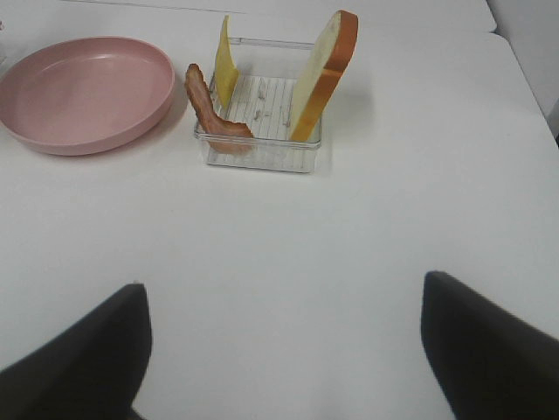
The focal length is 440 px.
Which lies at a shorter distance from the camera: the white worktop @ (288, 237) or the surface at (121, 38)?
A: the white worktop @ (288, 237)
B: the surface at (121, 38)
A: the white worktop @ (288, 237)
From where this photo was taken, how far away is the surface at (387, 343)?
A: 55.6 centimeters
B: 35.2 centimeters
B: 35.2 centimeters
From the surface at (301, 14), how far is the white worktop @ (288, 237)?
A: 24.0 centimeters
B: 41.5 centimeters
B: 41.5 centimeters
